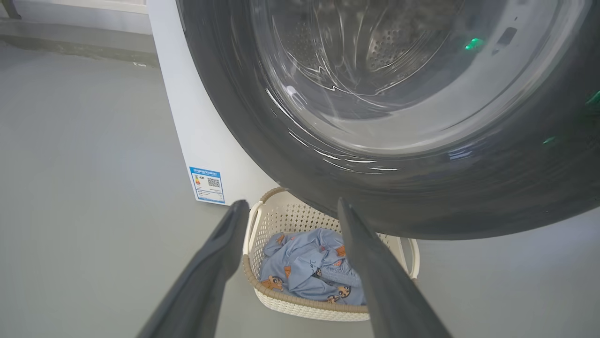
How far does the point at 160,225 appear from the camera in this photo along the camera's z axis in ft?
1.681

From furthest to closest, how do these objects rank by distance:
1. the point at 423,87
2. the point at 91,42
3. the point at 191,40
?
1. the point at 91,42
2. the point at 423,87
3. the point at 191,40

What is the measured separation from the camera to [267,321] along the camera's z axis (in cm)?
41.1

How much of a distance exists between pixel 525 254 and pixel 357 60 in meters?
0.688

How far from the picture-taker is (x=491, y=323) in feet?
1.488

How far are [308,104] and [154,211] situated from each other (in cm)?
43.6

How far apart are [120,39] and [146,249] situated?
105.4 centimetres

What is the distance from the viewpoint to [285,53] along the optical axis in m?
0.330

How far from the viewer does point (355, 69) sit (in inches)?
14.25

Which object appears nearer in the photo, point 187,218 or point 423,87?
point 423,87

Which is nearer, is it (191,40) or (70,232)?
(191,40)

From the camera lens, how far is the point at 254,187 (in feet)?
1.627

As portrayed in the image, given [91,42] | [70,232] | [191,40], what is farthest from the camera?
[91,42]

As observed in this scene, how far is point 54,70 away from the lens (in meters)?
0.925

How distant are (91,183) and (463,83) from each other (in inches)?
31.86

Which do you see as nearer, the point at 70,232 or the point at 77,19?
the point at 70,232

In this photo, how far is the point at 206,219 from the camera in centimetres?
53.9

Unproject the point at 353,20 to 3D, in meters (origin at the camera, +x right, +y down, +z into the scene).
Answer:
(0.075, -0.202, 0.319)

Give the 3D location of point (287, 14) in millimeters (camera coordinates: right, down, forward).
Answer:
(-16, -200, 303)

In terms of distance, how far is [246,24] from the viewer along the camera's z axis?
283 mm

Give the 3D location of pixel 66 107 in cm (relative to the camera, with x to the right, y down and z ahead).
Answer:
(-79.7, -20.0, 76.1)

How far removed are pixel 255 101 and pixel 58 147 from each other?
0.693 m

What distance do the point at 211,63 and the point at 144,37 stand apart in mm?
1094
